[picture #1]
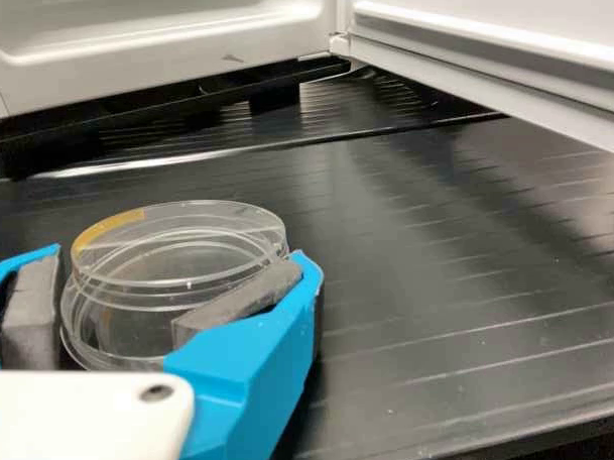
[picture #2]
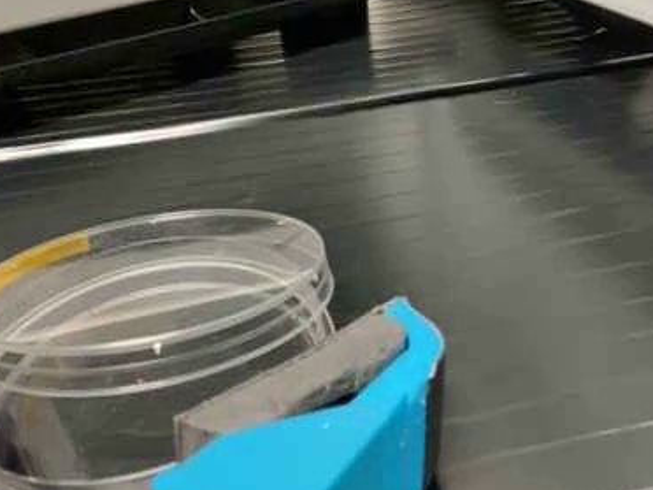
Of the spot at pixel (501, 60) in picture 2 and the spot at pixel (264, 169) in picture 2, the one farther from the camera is the spot at pixel (501, 60) in picture 2.
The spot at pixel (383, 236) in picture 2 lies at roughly 26.1 cm from the camera.
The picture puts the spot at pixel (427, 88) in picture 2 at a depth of 36.0 cm.
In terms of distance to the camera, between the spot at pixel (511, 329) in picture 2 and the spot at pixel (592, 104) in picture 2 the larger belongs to the spot at pixel (592, 104) in picture 2.
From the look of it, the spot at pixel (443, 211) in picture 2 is 27.0 cm from the camera.
